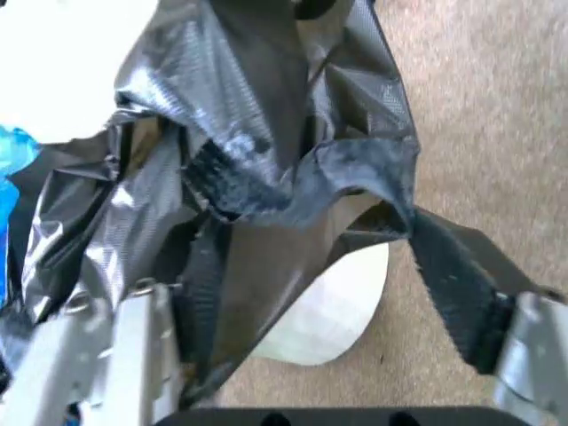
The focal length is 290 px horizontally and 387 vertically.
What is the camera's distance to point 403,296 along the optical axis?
0.31m

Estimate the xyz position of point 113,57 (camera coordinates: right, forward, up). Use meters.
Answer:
(-0.324, 0.544, 0.226)

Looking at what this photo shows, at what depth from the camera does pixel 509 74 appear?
0.32 metres

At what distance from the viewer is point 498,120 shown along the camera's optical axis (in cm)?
31.3

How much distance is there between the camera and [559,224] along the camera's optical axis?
246mm

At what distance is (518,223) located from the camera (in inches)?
10.44

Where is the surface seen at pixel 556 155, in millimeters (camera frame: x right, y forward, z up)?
(260, 267, 42)

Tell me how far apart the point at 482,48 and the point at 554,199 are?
0.563ft

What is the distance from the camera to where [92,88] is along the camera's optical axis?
0.58 m

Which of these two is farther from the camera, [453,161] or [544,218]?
[453,161]

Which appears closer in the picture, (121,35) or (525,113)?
(525,113)

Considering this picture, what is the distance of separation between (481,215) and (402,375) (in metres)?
0.15

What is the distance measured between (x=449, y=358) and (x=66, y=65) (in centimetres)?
71.1

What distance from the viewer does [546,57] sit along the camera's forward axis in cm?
30.0

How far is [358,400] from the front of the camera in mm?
303

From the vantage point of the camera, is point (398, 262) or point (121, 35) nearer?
point (398, 262)

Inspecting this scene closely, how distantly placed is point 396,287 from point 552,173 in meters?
0.16
